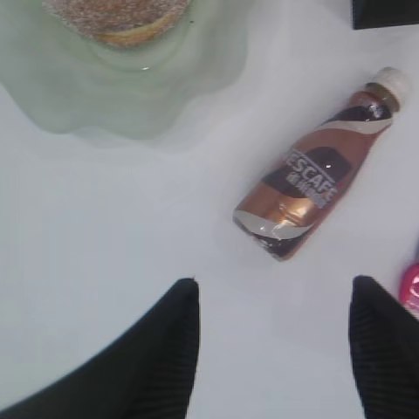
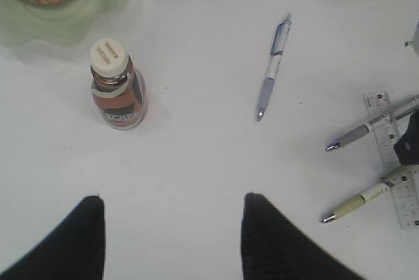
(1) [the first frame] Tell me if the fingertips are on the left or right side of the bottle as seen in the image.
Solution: left
